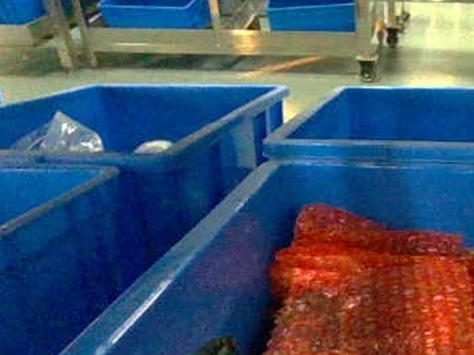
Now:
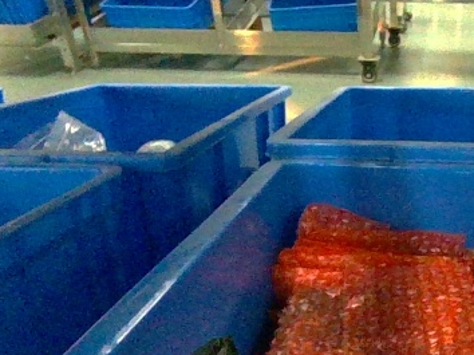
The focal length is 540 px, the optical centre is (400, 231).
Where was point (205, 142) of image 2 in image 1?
[203, 142]
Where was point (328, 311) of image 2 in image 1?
[325, 311]
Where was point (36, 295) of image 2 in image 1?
[33, 296]
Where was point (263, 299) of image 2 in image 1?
[259, 300]
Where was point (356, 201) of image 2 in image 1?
[353, 201]
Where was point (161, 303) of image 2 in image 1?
[156, 304]
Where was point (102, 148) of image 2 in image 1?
[99, 148]
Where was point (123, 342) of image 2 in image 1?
[119, 342]
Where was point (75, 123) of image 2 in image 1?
[72, 124]
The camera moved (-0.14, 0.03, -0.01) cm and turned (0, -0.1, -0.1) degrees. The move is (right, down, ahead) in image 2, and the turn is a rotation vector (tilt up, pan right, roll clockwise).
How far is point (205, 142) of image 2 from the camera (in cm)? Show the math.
Same point in image 1: (203, 142)
Lens distortion: small
Without the rotation = (203, 142) rotated by (0, 0.1, 0.1) degrees = (204, 142)
Parallax in x = 204 - 205 = -1 px, too small to triangulate
Depth by eye ≈ 56.5 cm
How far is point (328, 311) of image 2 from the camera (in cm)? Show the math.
Same point in image 1: (325, 311)
Lens distortion: small
Without the rotation = (325, 311) rotated by (0, 0.1, 0.1) degrees = (326, 311)
Parallax in x = 326 - 328 = -2 px, too small to triangulate
Depth by eye ≈ 37.4 cm
